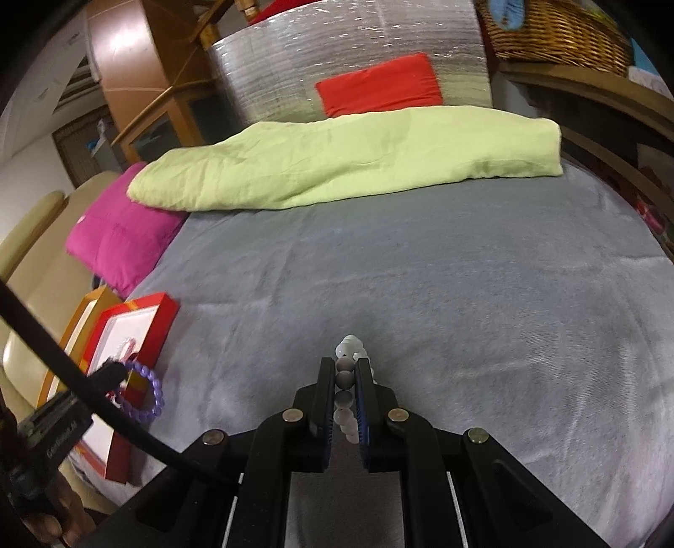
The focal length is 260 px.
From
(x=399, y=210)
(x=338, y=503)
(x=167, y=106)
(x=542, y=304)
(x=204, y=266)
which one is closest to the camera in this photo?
(x=338, y=503)

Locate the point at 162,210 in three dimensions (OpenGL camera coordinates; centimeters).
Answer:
(-41.8, 20.2, -47.4)

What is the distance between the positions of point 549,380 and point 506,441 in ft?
0.19

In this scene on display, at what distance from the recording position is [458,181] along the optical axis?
1.149ft

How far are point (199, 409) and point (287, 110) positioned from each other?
1029 mm

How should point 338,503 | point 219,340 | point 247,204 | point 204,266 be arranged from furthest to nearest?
point 247,204, point 204,266, point 219,340, point 338,503

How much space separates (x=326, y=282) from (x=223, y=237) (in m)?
0.27

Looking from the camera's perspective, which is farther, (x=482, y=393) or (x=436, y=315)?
(x=436, y=315)

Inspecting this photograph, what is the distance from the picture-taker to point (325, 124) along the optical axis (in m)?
0.57

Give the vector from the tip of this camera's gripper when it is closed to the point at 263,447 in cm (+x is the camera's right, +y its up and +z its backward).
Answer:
(-2.2, -0.4, 7.0)

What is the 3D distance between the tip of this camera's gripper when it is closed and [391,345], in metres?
0.08

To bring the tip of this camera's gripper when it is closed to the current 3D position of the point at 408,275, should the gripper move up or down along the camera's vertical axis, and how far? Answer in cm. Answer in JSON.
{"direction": "up", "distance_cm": 5.7}

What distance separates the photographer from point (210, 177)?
40.6cm

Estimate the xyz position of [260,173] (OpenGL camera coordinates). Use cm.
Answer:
(-13.9, 21.1, -39.1)

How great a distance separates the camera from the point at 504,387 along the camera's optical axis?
148 millimetres

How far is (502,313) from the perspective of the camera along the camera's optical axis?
18.7cm

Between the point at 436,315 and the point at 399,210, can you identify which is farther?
the point at 399,210

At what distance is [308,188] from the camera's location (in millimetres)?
411

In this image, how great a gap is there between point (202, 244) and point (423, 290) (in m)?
0.41

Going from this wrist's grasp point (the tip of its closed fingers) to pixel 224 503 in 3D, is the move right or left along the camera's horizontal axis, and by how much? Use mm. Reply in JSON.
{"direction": "left", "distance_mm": 31}

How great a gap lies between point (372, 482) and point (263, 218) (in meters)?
0.42

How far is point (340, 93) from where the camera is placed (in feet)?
2.23

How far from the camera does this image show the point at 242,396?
0.20m

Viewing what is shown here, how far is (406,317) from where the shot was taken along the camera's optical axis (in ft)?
0.70

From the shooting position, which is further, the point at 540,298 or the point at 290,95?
the point at 290,95

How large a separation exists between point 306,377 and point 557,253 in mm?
292

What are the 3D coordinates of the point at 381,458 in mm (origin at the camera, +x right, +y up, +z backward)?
(11, -45, -62)
